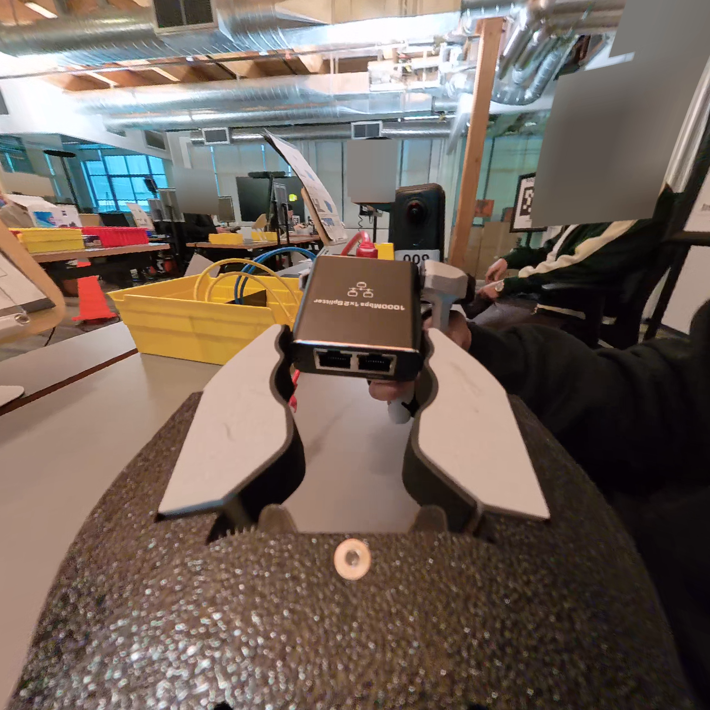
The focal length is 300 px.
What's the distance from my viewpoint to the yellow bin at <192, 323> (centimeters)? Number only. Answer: 42.8
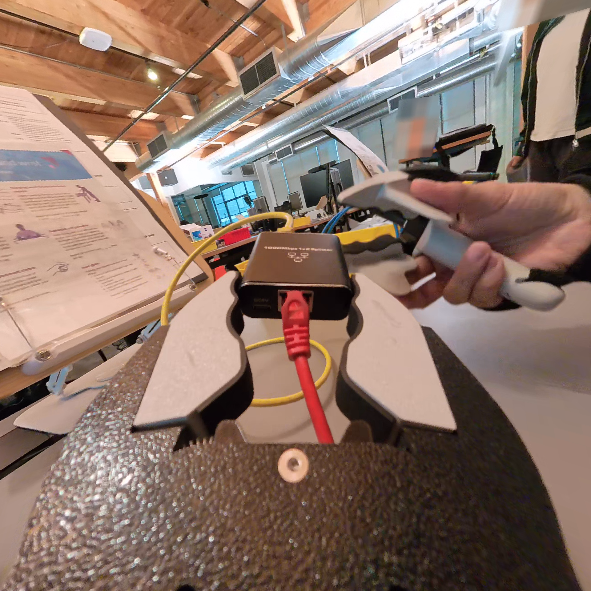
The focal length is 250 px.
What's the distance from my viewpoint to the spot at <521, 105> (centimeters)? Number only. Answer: 425.5
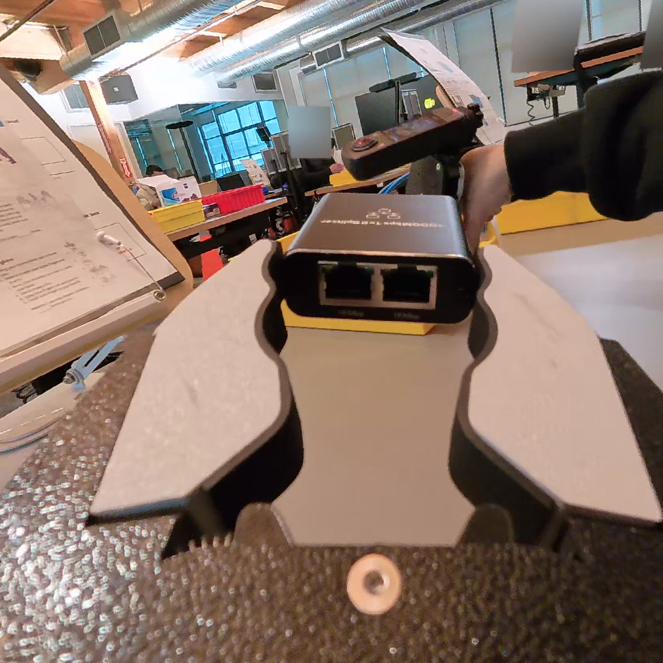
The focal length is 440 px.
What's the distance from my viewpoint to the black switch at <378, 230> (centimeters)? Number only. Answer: 12.5
